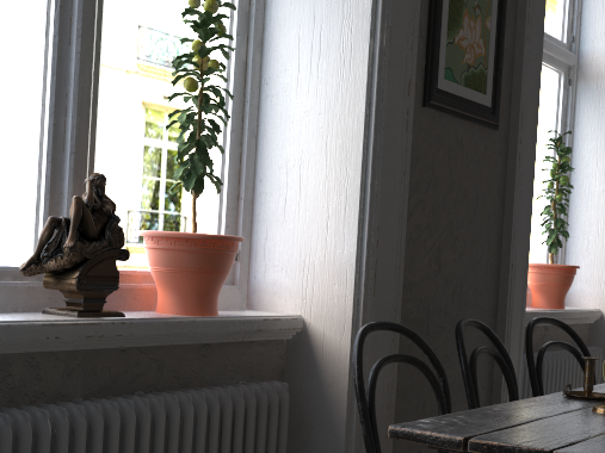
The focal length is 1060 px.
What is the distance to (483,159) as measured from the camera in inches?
139

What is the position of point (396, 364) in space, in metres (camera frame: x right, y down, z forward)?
(0.27, 0.40, 3.03)

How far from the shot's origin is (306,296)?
2.98 meters

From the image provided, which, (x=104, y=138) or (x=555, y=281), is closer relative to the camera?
(x=555, y=281)

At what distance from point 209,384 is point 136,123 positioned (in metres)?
5.29

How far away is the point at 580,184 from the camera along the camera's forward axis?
513 centimetres

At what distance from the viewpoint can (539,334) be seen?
4.55m

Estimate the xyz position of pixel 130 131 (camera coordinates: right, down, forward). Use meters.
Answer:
(-1.24, -0.68, 7.76)

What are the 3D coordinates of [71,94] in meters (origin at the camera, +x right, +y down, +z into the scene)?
(-0.55, -0.31, 2.54)

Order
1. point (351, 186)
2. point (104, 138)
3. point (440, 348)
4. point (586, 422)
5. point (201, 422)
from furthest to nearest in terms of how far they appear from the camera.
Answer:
point (104, 138) > point (440, 348) > point (351, 186) > point (201, 422) > point (586, 422)

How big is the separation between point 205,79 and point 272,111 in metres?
0.42

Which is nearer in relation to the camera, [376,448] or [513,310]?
[376,448]

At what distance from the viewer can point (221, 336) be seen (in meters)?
2.71

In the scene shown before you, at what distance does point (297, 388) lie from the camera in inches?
117

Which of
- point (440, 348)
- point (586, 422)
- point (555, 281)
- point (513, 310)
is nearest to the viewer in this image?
point (586, 422)

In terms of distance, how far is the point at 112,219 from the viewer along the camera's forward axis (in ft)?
8.05

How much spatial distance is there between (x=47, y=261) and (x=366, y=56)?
3.50 ft

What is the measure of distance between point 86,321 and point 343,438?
0.89m

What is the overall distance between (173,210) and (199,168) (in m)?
5.50

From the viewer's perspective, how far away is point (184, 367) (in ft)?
8.70

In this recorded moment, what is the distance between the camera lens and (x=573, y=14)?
204 inches

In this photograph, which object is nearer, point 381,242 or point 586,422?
point 586,422

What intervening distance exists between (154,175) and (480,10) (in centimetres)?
484
